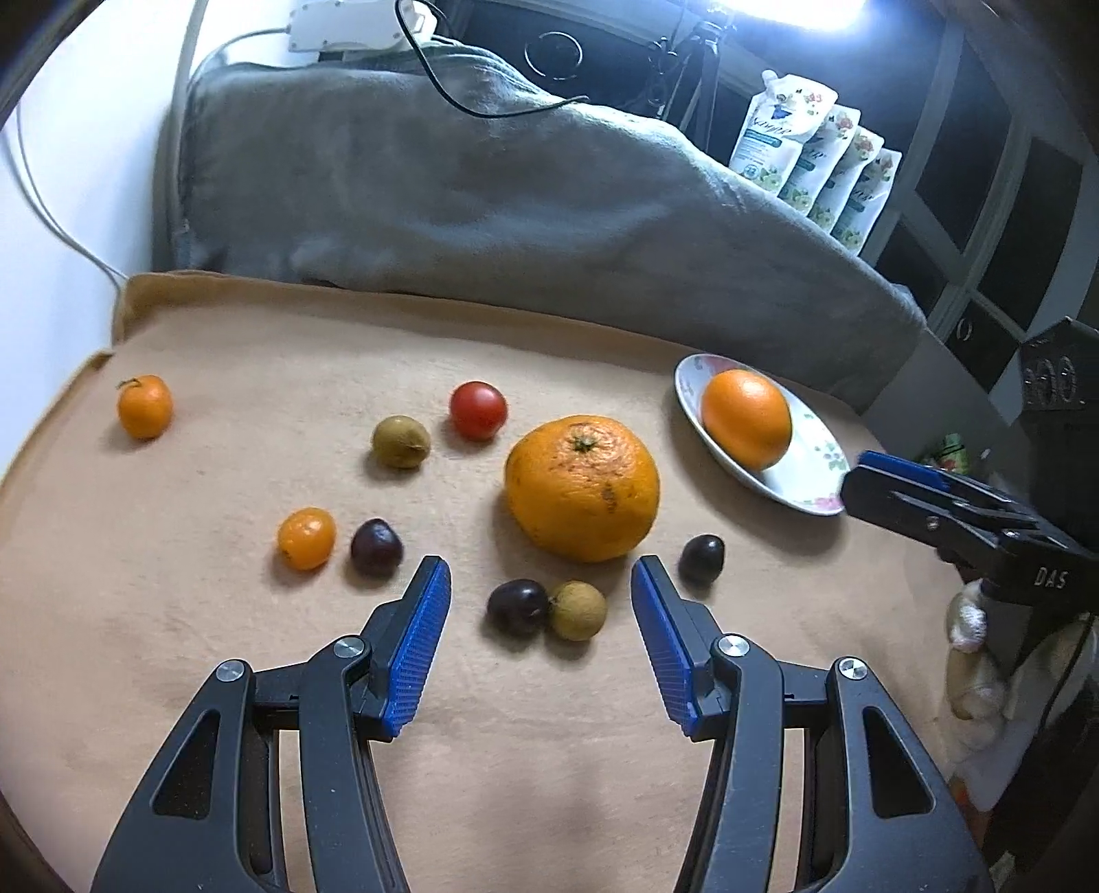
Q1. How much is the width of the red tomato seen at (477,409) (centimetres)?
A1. That'd be about 3.4 centimetres.

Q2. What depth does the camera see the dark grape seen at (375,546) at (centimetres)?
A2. 15.9 centimetres.

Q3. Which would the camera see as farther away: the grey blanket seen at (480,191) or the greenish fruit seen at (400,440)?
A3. Farther: the grey blanket

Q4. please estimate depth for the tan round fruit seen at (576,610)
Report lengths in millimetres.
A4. Approximately 159 millimetres.

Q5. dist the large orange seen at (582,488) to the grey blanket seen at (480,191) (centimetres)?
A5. Somewhere around 21.7 centimetres.

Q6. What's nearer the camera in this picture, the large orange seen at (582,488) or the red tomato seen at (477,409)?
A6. It looks like the large orange is nearer.

